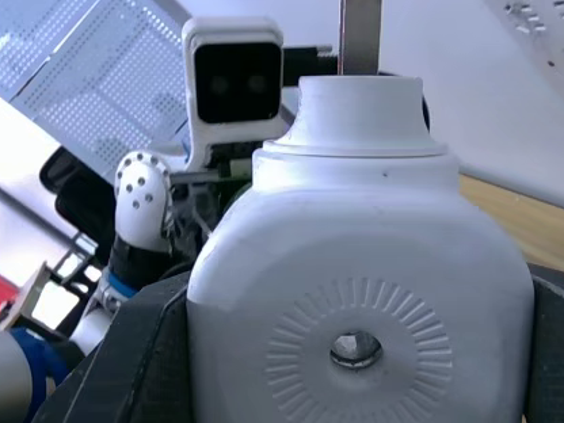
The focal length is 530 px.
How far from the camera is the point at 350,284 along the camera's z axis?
0.083m

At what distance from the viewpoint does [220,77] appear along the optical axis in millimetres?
255

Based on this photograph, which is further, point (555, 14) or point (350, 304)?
point (555, 14)

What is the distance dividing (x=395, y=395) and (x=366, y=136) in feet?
0.143

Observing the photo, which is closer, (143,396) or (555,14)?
(143,396)

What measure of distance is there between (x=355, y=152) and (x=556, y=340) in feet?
0.141

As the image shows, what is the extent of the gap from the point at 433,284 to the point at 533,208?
472mm

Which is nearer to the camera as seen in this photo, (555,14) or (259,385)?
(259,385)

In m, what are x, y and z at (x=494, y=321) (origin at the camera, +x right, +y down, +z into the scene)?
(0.034, 0.018, 0.082)

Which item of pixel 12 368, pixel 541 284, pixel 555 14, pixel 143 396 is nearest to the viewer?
pixel 143 396

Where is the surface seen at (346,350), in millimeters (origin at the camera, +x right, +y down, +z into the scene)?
(11, 24, 90)

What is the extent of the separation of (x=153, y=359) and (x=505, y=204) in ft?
1.733

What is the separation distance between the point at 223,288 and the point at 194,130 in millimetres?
194

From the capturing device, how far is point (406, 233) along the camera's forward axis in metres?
0.081

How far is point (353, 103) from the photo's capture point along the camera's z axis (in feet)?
0.291

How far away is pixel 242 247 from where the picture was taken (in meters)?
0.084

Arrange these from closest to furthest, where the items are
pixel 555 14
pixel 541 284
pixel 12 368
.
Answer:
1. pixel 541 284
2. pixel 555 14
3. pixel 12 368

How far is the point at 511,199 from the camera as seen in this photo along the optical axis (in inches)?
20.95

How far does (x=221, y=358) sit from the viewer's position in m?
0.085

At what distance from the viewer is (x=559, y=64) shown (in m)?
0.265

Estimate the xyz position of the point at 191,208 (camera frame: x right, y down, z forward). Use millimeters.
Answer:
(-42, -1, 247)

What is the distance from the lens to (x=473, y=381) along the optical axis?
0.276ft
